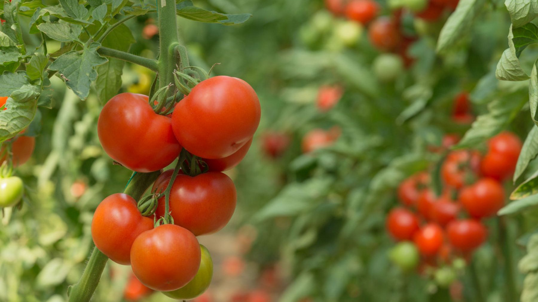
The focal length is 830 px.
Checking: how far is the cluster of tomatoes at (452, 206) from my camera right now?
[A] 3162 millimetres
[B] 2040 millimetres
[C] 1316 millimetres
[C]
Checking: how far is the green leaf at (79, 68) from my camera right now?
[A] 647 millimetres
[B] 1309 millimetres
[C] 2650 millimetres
[A]
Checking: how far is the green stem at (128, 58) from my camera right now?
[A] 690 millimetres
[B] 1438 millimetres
[A]
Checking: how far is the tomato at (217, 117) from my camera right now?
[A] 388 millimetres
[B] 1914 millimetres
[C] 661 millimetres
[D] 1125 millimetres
[C]
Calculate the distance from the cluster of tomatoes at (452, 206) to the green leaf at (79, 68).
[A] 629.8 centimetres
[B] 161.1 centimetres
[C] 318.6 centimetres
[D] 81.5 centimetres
[D]
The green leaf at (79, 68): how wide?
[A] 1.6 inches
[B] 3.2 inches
[A]
